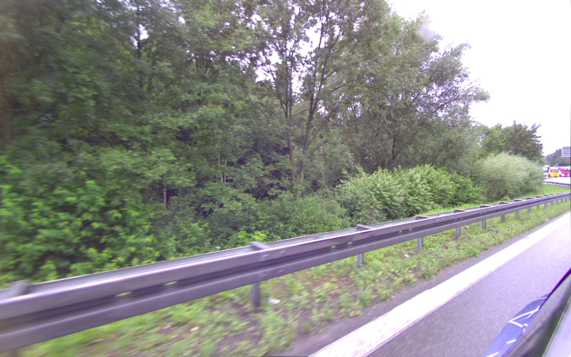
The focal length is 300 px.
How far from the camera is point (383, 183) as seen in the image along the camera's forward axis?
14406mm

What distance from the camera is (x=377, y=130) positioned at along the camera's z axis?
2242cm

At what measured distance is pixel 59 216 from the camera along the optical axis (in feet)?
19.5

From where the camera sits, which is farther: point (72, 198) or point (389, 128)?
point (389, 128)

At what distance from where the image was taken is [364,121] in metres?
27.6

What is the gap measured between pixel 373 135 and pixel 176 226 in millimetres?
17890

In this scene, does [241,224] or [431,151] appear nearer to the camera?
[241,224]

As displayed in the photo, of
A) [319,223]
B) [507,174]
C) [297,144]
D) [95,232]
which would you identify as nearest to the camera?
[95,232]

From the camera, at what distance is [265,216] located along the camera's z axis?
35.3ft

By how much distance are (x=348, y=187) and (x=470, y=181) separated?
1078 cm

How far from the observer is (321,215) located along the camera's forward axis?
37.4 feet

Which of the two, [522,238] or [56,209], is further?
[522,238]

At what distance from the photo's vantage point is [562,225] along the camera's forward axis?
9370 mm

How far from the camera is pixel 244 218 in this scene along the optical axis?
9517 mm

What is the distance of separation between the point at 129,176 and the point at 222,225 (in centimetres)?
362

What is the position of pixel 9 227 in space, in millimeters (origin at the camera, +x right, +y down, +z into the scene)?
(-4984, 914, 5396)

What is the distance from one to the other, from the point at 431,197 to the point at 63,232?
17420 mm

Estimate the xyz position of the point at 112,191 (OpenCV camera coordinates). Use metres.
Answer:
(-3.78, 0.35, 6.61)

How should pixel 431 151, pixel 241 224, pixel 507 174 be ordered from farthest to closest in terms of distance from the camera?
pixel 507 174
pixel 431 151
pixel 241 224

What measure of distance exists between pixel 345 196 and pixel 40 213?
11488 mm

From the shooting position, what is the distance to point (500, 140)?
4443cm

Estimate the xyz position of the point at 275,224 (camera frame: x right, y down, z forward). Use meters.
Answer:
(-0.21, 1.56, 9.77)

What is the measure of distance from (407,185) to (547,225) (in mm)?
7030
